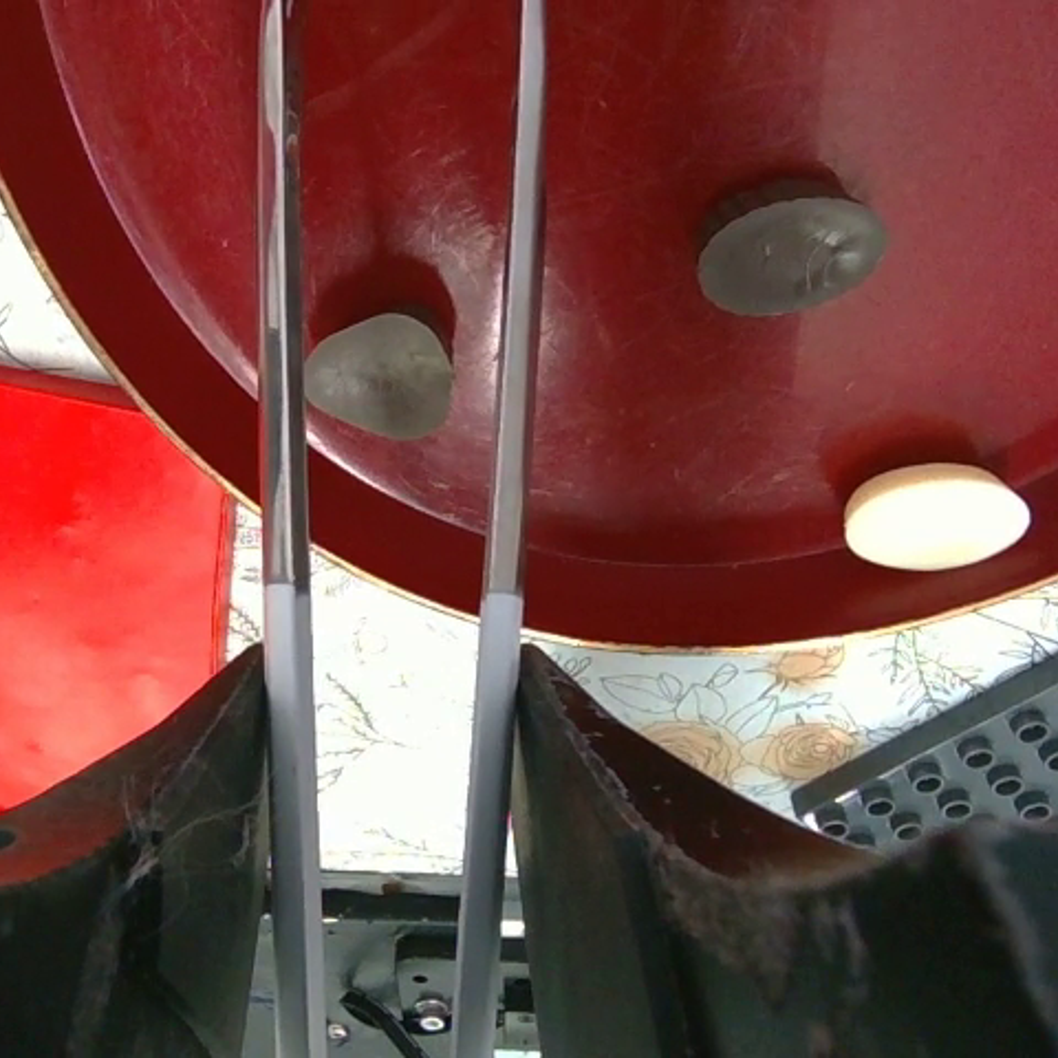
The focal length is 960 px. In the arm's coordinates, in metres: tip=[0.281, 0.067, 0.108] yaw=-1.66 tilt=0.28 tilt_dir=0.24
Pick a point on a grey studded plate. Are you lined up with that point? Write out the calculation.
Grey studded plate: pixel (1043, 728)
Spot straight below the gripper: (428, 412)
Offset right in the picture ≈ 0.177 m
Offset up in the picture ≈ -0.100 m
Picture right, in the arm's axes = (cos(yaw), sin(yaw)) = (cos(-1.66), sin(-1.66)) = (-0.089, -0.996)
Picture up, in the arm's axes = (-sin(yaw), cos(yaw)) = (0.996, -0.089)
Move = offset right * picture right + offset up * picture up = 0.177 * (-0.089, -0.996) + (-0.100) * (0.996, -0.089) = (-0.115, -0.167) m
New position = tip + move = (0.281, 0.067) + (-0.115, -0.167) = (0.166, -0.100) m
Length of the move = sqrt((-0.115)^2 + (-0.167)^2) = 0.203 m
Lined up (within 0.02 m)? 0.203 >= 0.02, so no
